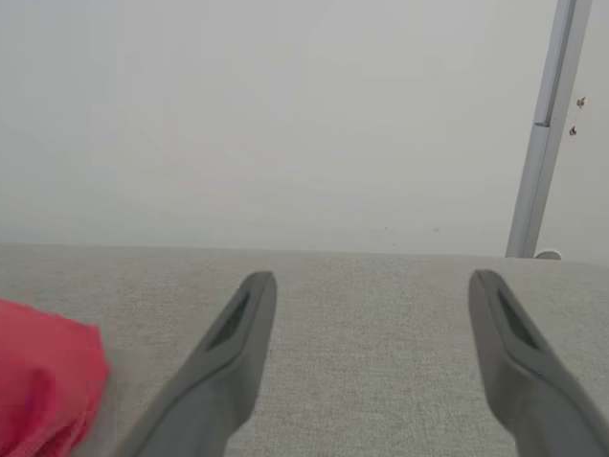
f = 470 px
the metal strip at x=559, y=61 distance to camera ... 53.1 centimeters
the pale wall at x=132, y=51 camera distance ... 53.3 centimeters
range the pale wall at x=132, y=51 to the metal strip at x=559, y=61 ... 49.7 centimeters
